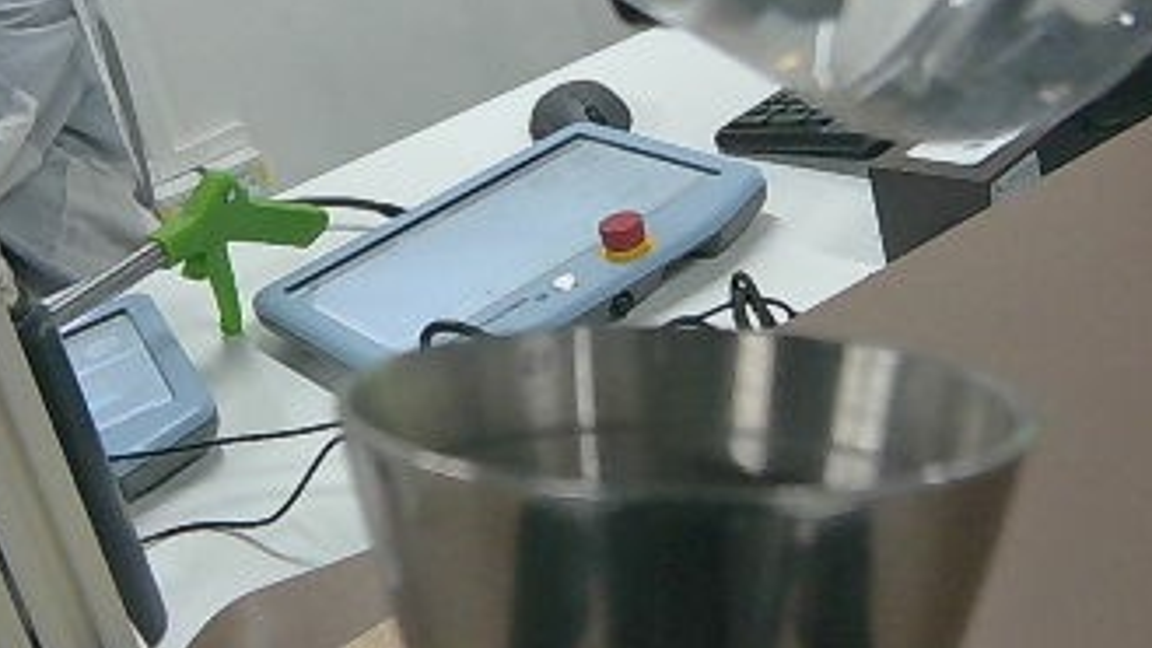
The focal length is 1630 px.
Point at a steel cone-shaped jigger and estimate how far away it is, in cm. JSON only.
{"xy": [681, 555], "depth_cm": 13.9}
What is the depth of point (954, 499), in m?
0.15
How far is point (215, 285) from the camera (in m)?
1.10
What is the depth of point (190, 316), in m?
1.16
